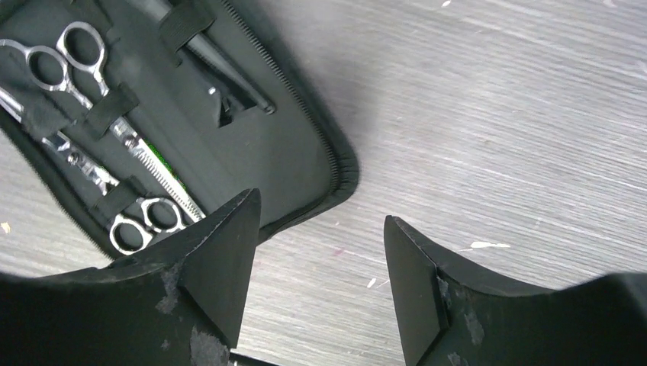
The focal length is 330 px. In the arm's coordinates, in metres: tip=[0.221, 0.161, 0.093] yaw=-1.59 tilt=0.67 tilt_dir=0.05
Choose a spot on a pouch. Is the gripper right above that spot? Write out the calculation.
Pouch: pixel (234, 142)
Spot straight below the gripper: (324, 194)
Error right in the image ≈ -0.058 m
Error up in the image ≈ 0.029 m
Image right, in the arm's axes = (cos(yaw), sin(yaw)) = (cos(-1.59), sin(-1.59)) = (-0.019, -1.000)
Image up, in the arm's axes = (-sin(yaw), cos(yaw)) = (1.000, -0.019)
Move = error right × image right + error up × image up = -0.058 × (-0.019, -1.000) + 0.029 × (1.000, -0.019) = (0.030, 0.057) m
Goal = tip + move = (0.221, 0.161) + (0.030, 0.057) = (0.251, 0.218) m
Distance to move = √(0.030² + 0.057²) = 0.064 m
Lined up (within 0.02 m)? 0.064 ≥ 0.02, so no
